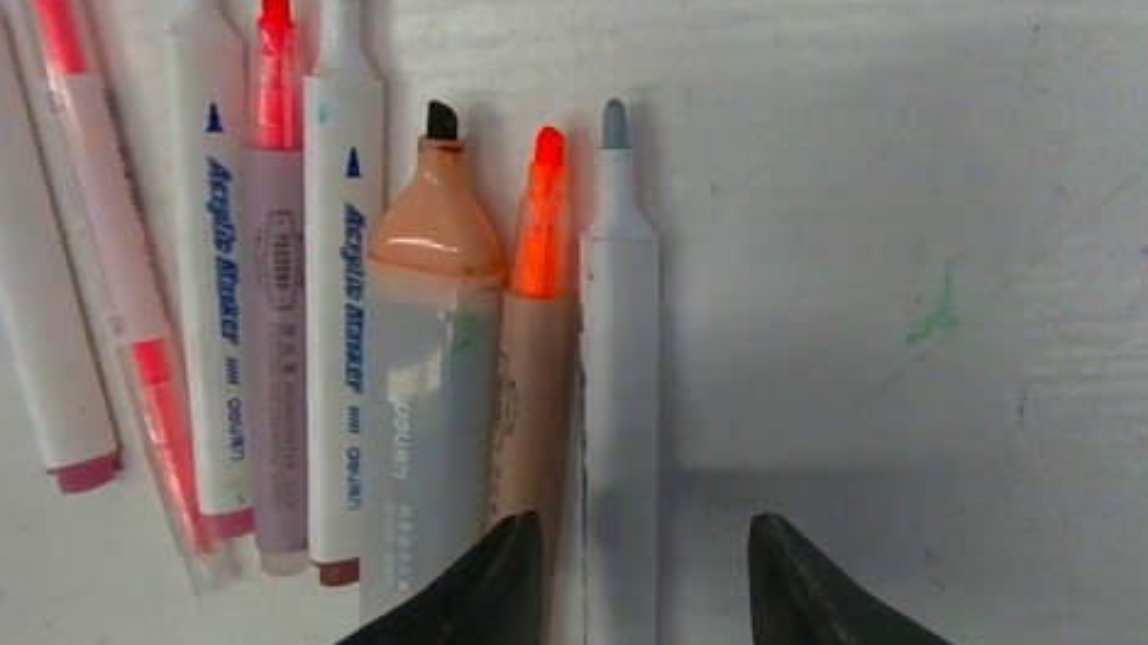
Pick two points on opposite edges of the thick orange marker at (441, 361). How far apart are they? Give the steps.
Actual size ≈ 2.2 cm
Edges: (369, 359), (496, 363)
Size in the image = √((496 - 369)² + (363 - 359)²) = 127 px
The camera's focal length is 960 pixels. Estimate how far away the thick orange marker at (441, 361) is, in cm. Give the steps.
Distance from the camera = focal length × actual size / size in the image = 960 × 2.2 / 127 = 16.6 cm
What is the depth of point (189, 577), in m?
0.198
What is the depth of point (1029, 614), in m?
0.154
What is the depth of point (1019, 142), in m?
0.135
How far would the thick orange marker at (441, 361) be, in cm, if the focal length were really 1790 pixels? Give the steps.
Distance from the camera = focal length × actual size / size in the image = 1790 × 2.2 / 127 = 31.0 cm
